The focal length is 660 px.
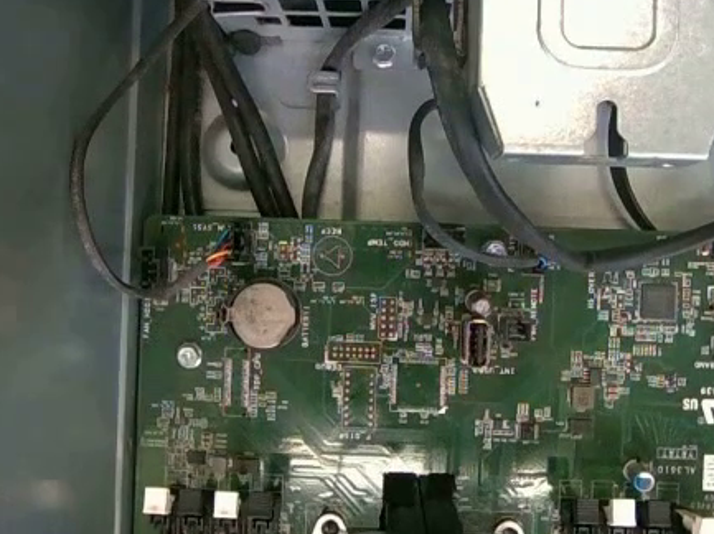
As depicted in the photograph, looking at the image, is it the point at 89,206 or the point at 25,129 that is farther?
the point at 89,206

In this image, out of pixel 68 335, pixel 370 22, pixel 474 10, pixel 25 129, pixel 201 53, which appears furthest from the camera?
pixel 201 53

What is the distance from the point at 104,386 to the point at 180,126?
8.8 cm

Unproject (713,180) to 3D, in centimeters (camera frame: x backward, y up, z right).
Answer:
(-21.2, 2.9, 11.9)

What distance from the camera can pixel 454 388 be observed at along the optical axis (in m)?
0.20

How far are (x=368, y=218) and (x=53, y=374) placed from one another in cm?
10.5

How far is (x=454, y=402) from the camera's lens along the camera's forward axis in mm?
205

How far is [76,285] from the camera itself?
174 mm

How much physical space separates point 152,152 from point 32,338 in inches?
3.20

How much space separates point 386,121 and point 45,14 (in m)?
0.11

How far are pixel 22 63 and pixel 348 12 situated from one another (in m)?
0.09

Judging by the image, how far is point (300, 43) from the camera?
8.80 inches

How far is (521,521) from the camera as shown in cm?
20.4

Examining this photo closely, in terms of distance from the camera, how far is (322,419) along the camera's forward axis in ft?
0.68

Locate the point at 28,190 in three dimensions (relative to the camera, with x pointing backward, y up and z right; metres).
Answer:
(-0.150, 0.017, -0.074)

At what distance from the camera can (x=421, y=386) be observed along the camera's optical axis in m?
0.20

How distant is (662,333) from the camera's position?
201 mm

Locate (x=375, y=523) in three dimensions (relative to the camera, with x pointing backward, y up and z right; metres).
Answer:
(-0.205, -0.080, 0.006)

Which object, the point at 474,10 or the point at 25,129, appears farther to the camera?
the point at 25,129

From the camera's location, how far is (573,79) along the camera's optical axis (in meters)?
0.12

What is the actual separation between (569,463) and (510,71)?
5.24 inches

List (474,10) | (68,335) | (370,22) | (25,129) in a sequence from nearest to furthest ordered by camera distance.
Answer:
(474,10), (25,129), (68,335), (370,22)
